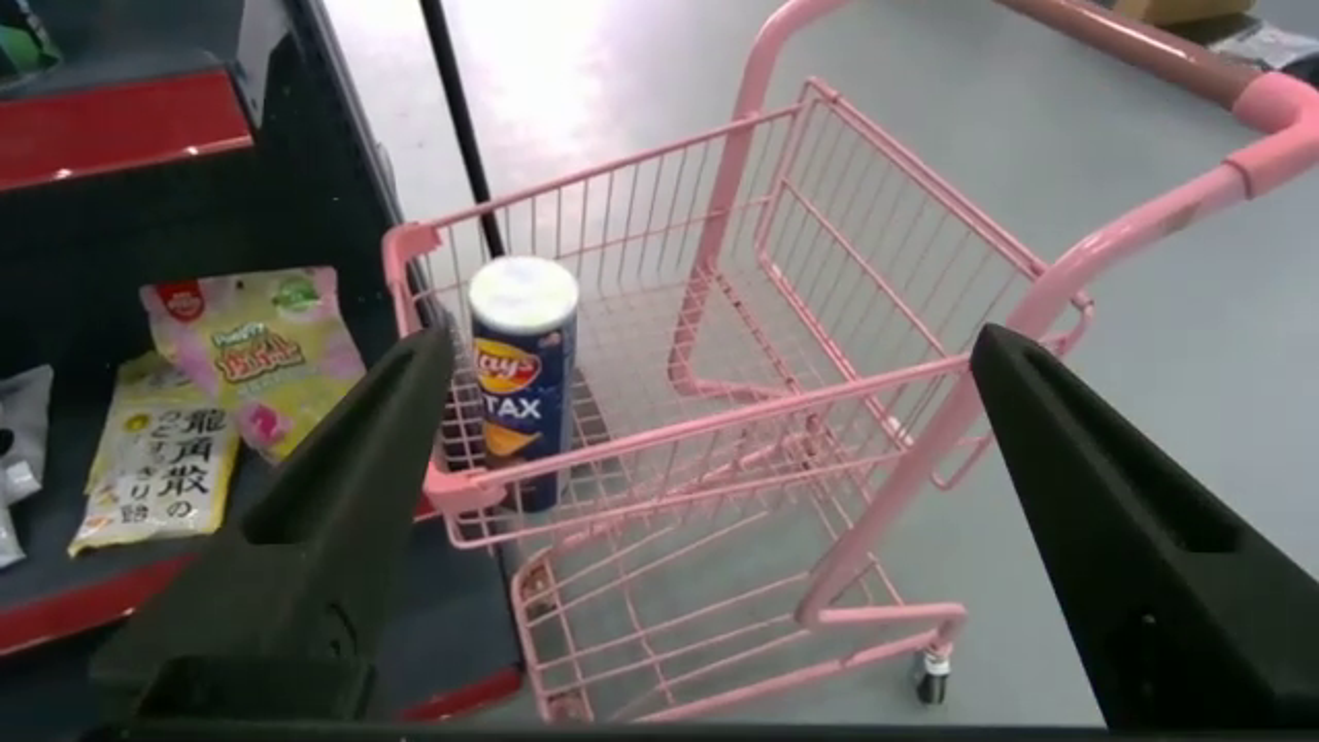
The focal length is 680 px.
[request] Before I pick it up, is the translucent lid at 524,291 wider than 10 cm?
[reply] nope
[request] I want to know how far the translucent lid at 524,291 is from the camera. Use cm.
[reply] 40.8 cm
